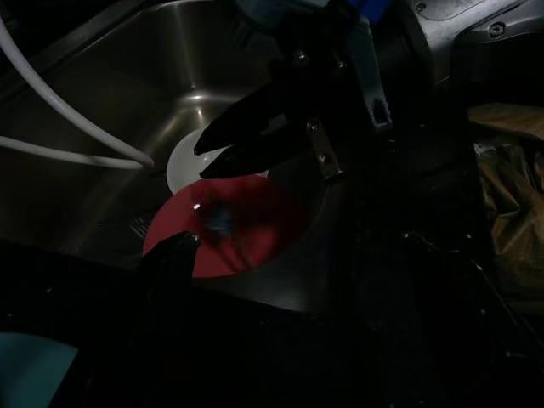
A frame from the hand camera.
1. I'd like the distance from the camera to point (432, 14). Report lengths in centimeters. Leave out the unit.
15.1
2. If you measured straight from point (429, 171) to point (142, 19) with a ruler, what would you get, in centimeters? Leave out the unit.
45.5
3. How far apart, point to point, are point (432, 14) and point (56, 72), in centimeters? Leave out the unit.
40.4
